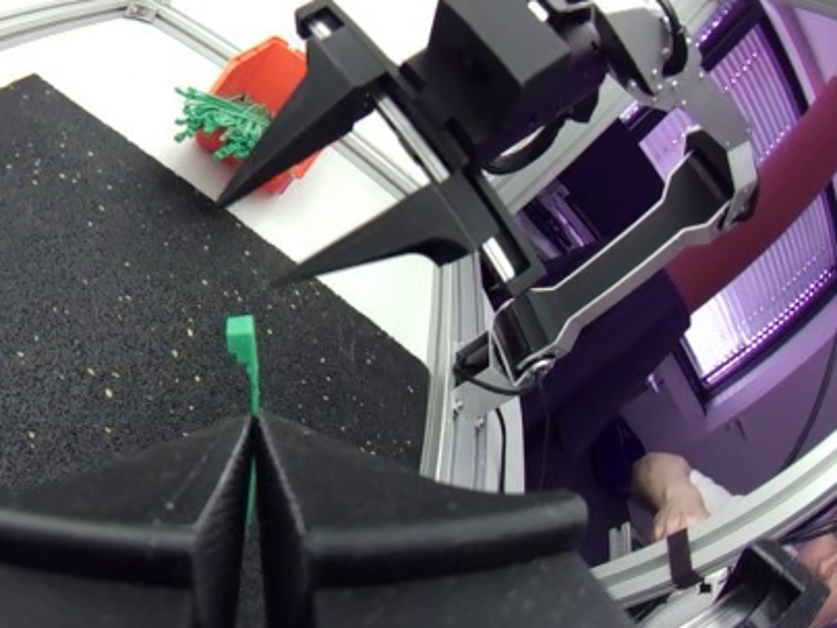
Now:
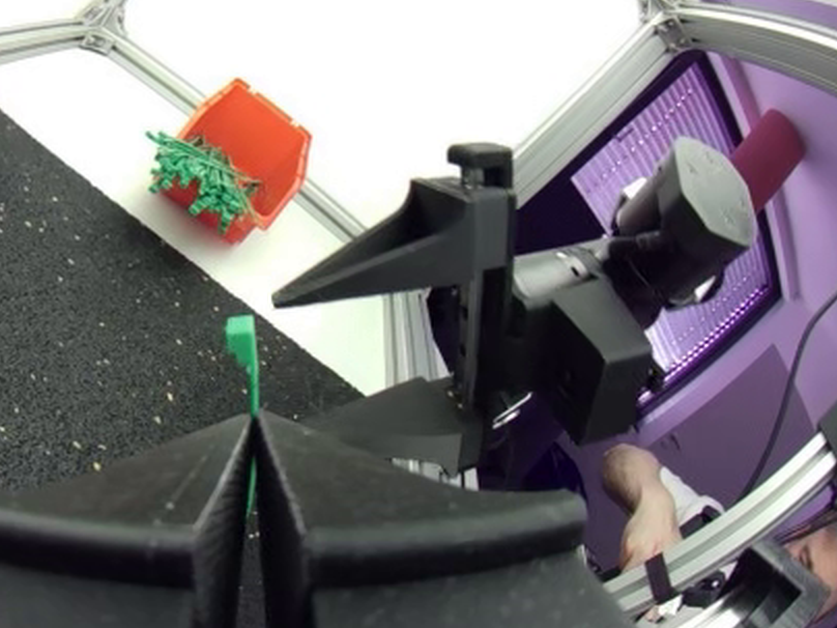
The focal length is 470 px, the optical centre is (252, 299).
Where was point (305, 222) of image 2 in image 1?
[350, 173]
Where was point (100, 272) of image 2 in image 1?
[129, 218]
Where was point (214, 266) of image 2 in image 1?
[249, 214]
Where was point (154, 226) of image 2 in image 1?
[188, 177]
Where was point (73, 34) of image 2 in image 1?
[116, 5]
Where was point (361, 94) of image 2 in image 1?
[403, 47]
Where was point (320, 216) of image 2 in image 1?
[365, 167]
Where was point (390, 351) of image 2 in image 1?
[437, 299]
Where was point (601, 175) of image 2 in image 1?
[671, 140]
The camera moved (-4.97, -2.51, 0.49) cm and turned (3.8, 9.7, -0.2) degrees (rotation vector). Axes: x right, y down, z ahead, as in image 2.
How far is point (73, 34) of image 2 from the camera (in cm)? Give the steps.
Match in image 1: (116, 5)
Lens distortion: too large to triangulate
Depth ~ 62.5 cm
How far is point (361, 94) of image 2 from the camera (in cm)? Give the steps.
Match in image 1: (403, 47)
Lens distortion: too large to triangulate
Depth ~ 70.9 cm
